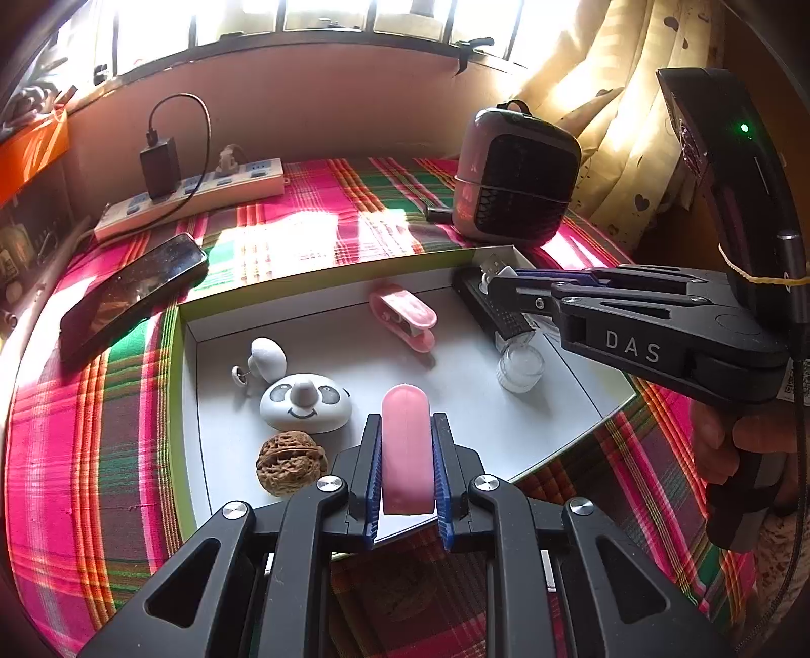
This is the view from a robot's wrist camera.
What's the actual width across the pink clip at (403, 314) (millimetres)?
26 millimetres, roughly.
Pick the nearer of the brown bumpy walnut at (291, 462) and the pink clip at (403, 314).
The brown bumpy walnut is nearer.
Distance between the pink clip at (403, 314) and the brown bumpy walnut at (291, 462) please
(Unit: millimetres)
About 102 millimetres.
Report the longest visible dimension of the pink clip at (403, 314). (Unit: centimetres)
4.7 centimetres, roughly.
